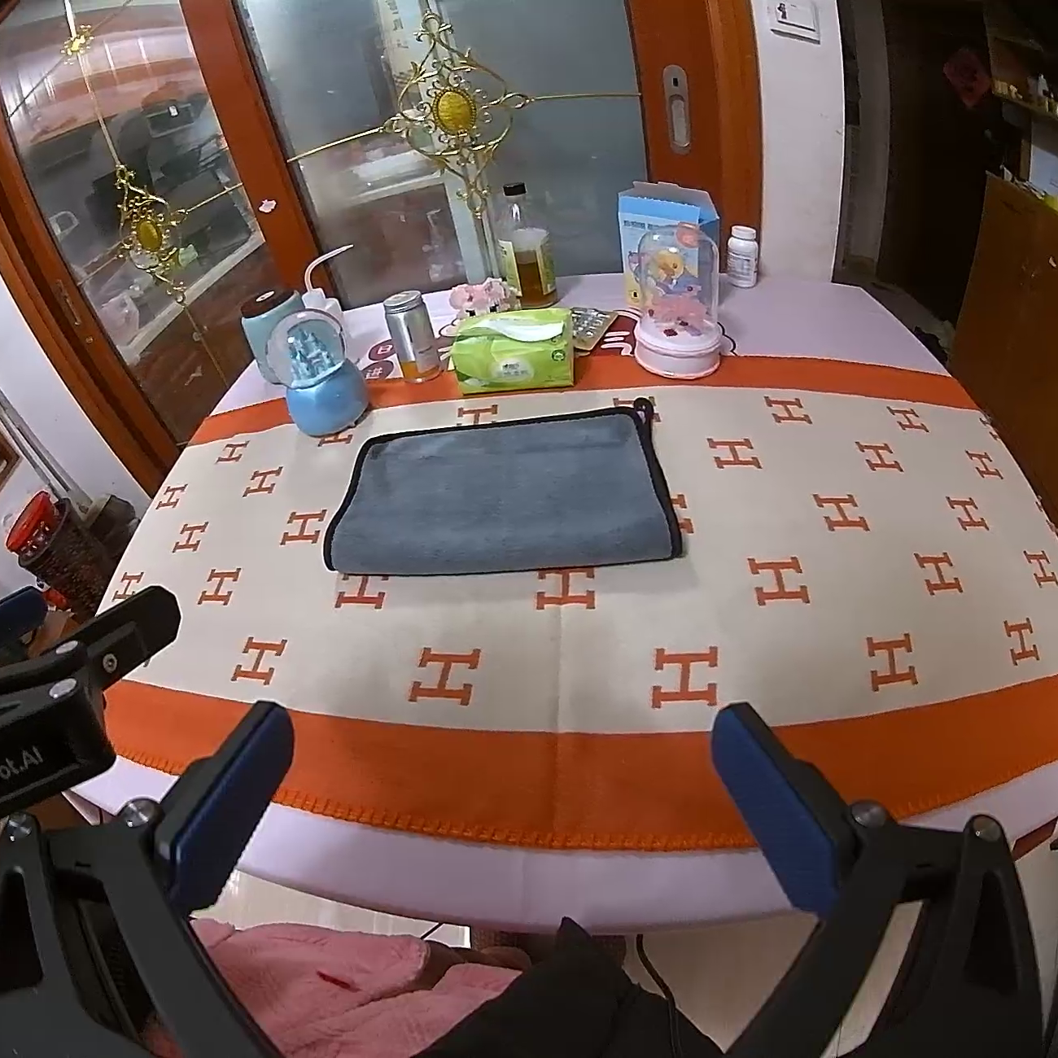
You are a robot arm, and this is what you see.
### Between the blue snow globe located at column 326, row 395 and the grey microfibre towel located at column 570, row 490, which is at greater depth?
From the camera's viewpoint, the farther of the blue snow globe located at column 326, row 395 and the grey microfibre towel located at column 570, row 490 is the blue snow globe.

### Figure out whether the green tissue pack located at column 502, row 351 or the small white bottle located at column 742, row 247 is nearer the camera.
Out of the small white bottle located at column 742, row 247 and the green tissue pack located at column 502, row 351, closest to the camera is the green tissue pack.

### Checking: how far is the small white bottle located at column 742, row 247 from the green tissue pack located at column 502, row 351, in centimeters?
The Euclidean distance from the small white bottle located at column 742, row 247 to the green tissue pack located at column 502, row 351 measures 47.8 cm.

